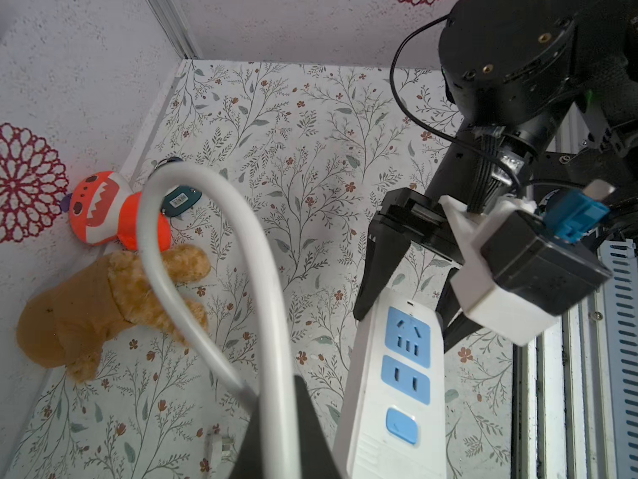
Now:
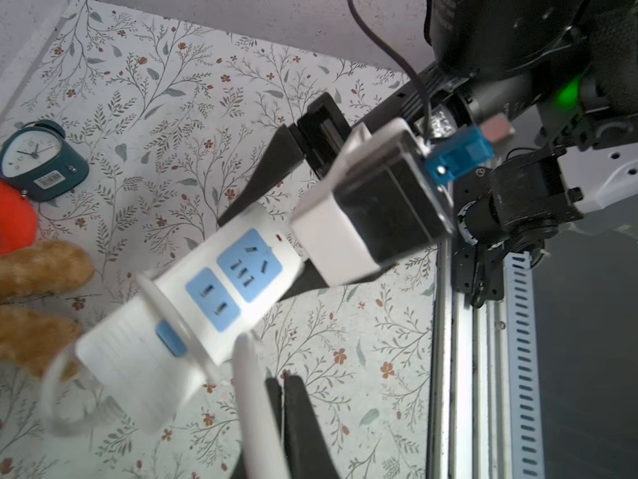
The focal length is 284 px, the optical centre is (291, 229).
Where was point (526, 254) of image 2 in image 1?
[629, 242]
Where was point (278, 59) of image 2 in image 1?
[346, 79]
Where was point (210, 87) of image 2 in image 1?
[289, 113]
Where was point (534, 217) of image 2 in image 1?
[622, 203]
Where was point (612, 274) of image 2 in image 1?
out of view
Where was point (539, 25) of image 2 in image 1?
moved
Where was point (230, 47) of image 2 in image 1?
[303, 77]
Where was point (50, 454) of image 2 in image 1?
[189, 402]
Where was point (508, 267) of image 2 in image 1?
[605, 256]
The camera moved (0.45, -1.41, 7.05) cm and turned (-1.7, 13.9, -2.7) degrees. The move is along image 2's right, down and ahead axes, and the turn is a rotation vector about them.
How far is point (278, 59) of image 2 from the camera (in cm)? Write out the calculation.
In image 1: (346, 79)
Lens distortion: small, but non-square pixels can throw off triangulation
Depth ≈ 50.6 cm
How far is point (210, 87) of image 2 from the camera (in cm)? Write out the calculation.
In image 1: (289, 113)
Lens distortion: small, but non-square pixels can throw off triangulation
Depth ≈ 47.9 cm
